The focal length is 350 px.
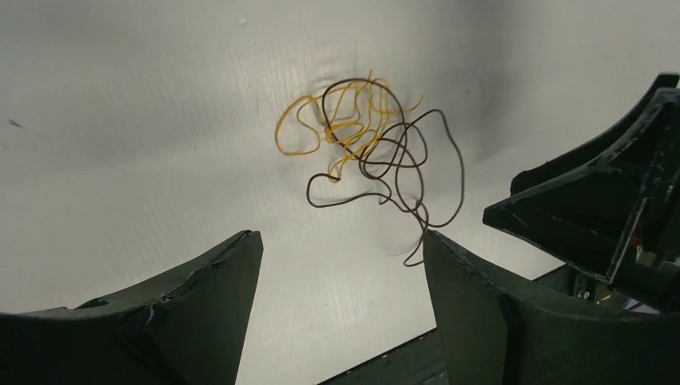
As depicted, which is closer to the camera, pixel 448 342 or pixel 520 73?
pixel 448 342

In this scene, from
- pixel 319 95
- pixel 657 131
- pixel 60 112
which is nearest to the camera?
pixel 657 131

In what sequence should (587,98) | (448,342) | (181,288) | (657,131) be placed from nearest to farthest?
(181,288) → (448,342) → (657,131) → (587,98)

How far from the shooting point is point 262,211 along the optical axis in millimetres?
257

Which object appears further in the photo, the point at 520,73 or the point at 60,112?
the point at 520,73

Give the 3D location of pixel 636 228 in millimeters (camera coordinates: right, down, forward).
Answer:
(162, 18, 190)

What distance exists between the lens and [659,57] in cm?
38.0

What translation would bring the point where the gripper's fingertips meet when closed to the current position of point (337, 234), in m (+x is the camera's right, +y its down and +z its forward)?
(-0.005, 0.013, 0.139)

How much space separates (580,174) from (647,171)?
0.097ft

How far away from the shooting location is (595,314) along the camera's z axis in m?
0.06

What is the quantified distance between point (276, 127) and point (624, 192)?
21.4cm

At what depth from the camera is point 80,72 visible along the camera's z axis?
19.2cm

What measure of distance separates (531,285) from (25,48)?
25.8 cm

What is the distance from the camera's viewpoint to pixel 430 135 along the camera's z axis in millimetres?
294

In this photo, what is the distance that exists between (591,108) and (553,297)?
1.231 feet

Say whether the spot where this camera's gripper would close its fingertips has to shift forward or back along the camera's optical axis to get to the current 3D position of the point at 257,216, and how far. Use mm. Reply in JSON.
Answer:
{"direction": "forward", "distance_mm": 108}

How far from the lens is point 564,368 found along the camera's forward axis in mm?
54

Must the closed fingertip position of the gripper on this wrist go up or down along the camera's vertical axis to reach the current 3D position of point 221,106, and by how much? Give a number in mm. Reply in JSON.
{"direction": "up", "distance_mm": 78}

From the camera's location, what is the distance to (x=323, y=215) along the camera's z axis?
27.7 cm

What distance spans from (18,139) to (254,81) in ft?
0.45

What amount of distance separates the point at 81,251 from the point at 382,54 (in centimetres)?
24.6

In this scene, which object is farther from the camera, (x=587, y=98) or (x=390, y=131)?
(x=587, y=98)

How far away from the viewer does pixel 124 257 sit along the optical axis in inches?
9.08

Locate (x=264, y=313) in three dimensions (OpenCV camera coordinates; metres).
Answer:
(-0.068, 0.096, 0.284)

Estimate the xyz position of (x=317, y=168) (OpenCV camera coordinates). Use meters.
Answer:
(-0.021, -0.022, 0.263)

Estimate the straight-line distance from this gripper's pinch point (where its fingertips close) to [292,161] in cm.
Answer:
12.0

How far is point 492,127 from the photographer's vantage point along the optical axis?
318 millimetres
